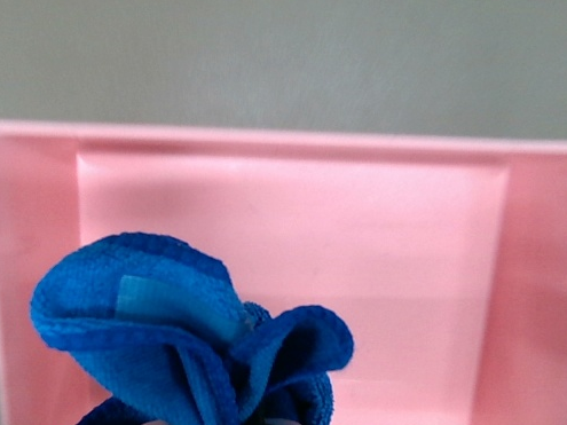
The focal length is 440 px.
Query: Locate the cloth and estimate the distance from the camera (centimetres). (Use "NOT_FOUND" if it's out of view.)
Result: (190, 346), 11.7 centimeters
